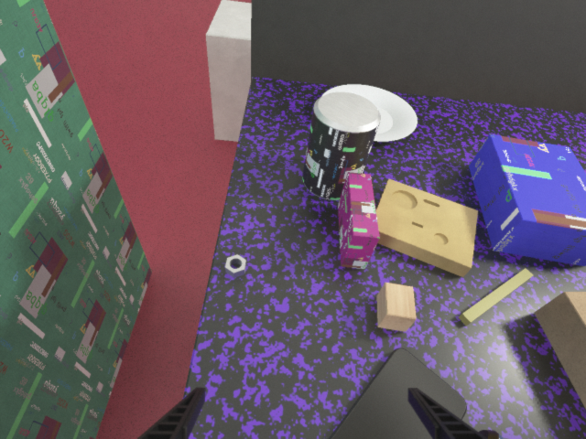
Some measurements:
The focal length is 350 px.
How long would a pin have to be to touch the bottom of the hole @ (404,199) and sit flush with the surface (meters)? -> 0.004 m.
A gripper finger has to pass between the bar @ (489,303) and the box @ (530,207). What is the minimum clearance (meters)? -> 0.024 m.
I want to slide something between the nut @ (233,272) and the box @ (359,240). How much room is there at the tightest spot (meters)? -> 0.101 m.
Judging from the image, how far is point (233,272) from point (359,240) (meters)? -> 0.128 m.
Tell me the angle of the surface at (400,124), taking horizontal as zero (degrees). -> 22°.
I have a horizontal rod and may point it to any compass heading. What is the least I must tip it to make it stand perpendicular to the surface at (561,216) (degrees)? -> 90°.
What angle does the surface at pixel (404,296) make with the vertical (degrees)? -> 90°.
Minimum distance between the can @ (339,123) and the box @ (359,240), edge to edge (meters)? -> 0.006 m.
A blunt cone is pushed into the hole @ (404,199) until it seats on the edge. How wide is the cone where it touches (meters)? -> 0.032 m.
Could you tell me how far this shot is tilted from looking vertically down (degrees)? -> 40°.
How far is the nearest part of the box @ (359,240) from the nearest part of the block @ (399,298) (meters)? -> 0.033 m.
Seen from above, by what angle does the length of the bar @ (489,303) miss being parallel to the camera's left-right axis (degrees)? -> 32°.
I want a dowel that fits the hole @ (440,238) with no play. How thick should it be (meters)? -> 0.016 m.
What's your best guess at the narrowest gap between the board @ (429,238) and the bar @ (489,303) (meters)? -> 0.029 m.
